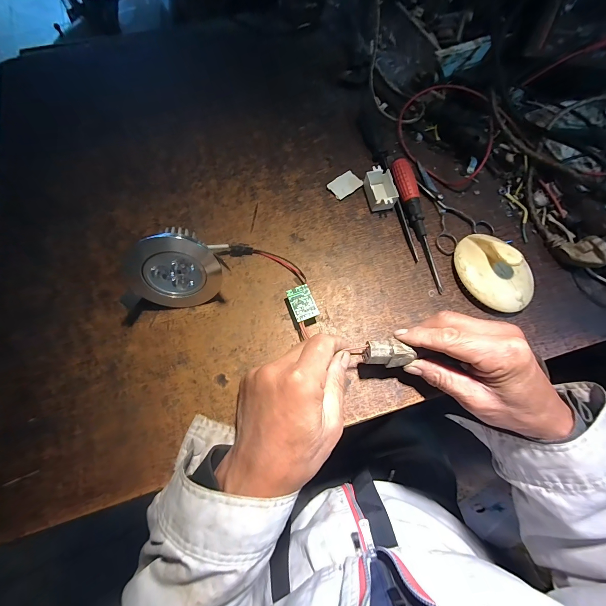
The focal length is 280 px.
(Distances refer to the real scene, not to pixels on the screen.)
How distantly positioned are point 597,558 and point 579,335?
0.199m

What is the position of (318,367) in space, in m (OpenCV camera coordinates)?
(0.011, 0.048, 0.211)

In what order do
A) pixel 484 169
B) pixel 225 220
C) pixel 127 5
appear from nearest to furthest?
pixel 225 220 < pixel 484 169 < pixel 127 5

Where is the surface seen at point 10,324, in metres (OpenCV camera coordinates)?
(-0.288, 0.021, 0.277)

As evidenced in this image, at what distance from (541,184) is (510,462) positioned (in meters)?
0.317

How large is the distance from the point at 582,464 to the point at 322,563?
29.3 cm

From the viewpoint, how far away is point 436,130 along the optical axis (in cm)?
37.5

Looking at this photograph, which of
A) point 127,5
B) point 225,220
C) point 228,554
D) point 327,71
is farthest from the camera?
point 127,5

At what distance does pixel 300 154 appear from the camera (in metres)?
0.360

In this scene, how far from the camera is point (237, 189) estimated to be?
1.118ft

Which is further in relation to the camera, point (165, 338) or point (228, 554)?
point (165, 338)

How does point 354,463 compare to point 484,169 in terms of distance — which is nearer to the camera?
point 484,169

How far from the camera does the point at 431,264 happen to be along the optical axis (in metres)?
0.316

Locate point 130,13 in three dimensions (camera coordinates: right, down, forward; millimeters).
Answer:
(-831, -1394, 1359)

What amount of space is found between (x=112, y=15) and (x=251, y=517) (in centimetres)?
205.5

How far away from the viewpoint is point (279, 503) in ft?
0.646

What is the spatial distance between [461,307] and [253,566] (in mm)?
293

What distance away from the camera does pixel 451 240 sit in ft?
1.080

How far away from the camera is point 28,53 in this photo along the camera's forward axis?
421 mm

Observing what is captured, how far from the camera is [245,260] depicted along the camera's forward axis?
1.024 ft

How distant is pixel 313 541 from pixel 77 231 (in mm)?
461

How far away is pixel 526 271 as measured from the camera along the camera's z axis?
0.298 meters

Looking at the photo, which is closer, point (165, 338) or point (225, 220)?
point (165, 338)
